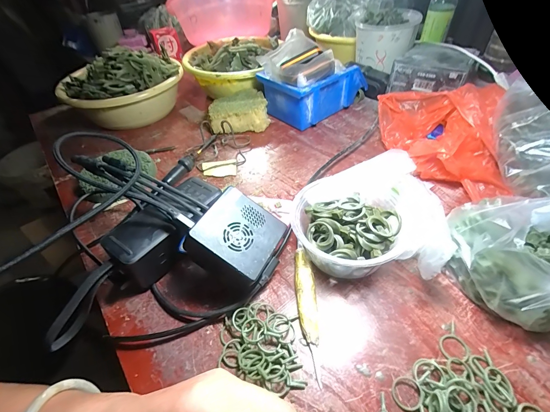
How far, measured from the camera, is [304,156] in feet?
1.473

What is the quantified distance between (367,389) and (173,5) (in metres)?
0.790

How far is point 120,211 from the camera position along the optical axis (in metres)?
0.387

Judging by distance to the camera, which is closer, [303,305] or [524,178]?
[303,305]

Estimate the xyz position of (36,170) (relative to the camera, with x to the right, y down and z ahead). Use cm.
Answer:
(-102.6, -15.1, 118.5)

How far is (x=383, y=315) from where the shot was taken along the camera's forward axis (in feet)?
0.857

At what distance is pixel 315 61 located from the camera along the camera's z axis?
41.3 cm

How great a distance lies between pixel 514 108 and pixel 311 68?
10.97 inches

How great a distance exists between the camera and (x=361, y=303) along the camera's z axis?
270mm

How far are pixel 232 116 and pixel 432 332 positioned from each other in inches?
16.55

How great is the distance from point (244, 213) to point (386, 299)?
164 millimetres

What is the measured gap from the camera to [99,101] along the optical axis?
46.2 cm

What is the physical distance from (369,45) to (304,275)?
475mm

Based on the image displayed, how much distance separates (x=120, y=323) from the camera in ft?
0.897

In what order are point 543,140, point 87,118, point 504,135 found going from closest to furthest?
point 543,140, point 504,135, point 87,118

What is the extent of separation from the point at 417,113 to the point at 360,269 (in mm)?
325

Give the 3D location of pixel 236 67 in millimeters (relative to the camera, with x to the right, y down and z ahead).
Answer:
(-74, -268, 533)

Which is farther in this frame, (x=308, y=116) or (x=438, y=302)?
(x=308, y=116)

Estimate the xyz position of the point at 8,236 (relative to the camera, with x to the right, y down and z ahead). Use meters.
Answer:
(-1.377, 0.157, 1.425)

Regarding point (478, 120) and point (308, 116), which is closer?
point (478, 120)

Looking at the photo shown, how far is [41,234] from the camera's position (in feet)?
3.926

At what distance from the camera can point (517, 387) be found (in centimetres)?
21.5

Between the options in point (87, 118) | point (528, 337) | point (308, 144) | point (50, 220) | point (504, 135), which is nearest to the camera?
point (528, 337)
